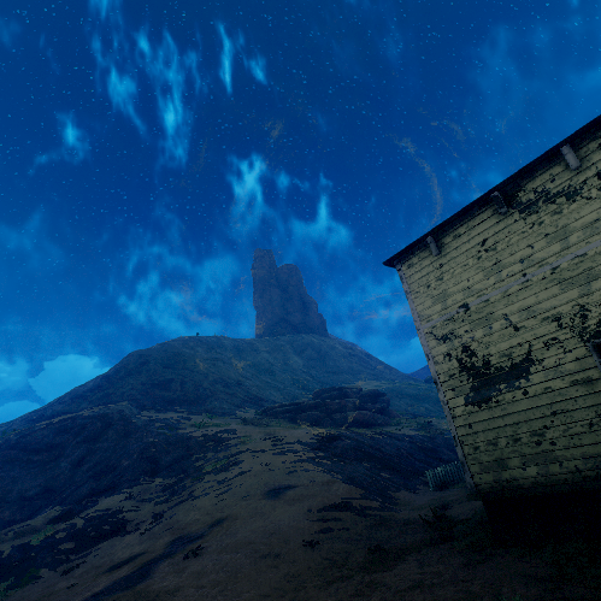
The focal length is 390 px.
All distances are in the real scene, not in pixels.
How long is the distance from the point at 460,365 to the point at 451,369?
0.27m

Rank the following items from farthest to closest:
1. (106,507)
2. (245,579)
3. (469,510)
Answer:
1. (106,507)
2. (469,510)
3. (245,579)

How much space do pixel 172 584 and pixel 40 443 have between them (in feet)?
80.8

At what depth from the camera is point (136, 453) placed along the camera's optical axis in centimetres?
2495

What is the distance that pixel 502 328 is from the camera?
8.22 meters

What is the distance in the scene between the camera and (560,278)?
24.6 ft

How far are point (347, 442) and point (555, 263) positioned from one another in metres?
18.7

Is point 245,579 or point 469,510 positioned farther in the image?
point 469,510

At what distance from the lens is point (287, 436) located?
2368 centimetres

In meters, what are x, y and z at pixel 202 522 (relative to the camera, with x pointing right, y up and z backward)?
(-3.60, -8.25, -13.91)

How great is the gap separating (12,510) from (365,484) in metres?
22.7

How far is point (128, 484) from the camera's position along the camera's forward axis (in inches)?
861

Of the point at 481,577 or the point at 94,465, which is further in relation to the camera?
the point at 94,465

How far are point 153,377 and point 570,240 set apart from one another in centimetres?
4340

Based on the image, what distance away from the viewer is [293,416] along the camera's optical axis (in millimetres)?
33868

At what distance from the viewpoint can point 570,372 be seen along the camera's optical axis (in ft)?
23.4

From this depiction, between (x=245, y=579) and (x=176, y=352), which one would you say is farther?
(x=176, y=352)

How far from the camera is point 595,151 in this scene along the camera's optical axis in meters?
7.34

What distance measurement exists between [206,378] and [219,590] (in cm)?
3758

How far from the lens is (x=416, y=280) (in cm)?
1012

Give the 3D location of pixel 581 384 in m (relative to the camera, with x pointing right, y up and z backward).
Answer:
(5.29, -1.61, -6.98)

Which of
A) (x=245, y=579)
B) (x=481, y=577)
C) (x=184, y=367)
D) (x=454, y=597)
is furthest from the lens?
(x=184, y=367)

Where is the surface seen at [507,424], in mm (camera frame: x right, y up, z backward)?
(4397, -2659, -7874)
